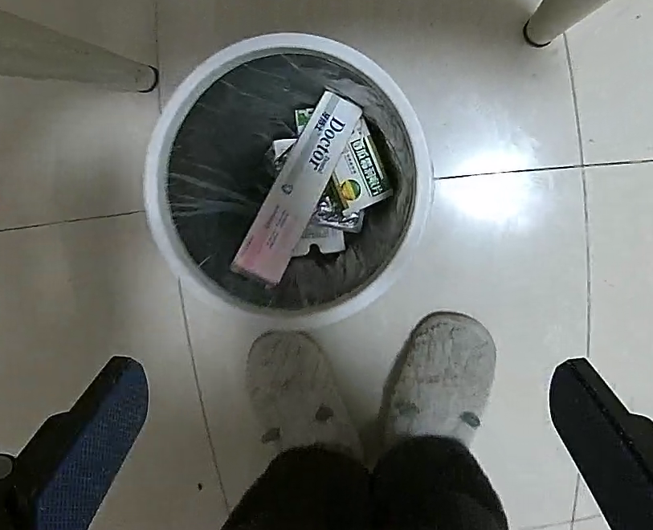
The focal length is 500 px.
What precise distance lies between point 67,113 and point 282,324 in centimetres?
54.1

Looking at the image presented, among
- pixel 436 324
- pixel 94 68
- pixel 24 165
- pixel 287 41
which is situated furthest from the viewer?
pixel 24 165

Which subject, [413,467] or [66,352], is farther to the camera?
[66,352]

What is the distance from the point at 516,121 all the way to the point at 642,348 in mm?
382

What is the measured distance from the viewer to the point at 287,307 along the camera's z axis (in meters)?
0.430

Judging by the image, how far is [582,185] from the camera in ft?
1.941

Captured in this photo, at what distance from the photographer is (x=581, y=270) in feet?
2.005

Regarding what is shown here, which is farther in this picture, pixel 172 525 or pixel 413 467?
pixel 172 525

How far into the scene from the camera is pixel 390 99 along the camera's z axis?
0.363 meters

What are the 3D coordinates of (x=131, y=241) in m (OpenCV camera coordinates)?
(-0.290, -0.031, 0.699)

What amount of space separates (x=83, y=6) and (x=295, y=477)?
2.494ft

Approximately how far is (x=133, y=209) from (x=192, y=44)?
254mm

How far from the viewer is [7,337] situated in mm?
777

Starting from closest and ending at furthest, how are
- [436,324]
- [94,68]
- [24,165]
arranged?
[94,68], [436,324], [24,165]

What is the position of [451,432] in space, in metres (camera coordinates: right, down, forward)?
(0.158, 0.217, 0.598)

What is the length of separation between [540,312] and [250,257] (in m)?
0.408

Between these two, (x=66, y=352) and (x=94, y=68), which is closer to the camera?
(x=94, y=68)

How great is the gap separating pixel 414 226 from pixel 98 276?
1.786ft

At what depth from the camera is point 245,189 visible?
562 millimetres

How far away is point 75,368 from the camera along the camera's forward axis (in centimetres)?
75.8

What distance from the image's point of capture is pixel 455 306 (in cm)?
64.6

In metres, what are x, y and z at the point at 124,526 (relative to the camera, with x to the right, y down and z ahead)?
(-0.393, 0.515, 0.813)

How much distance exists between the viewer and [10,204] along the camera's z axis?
729 mm
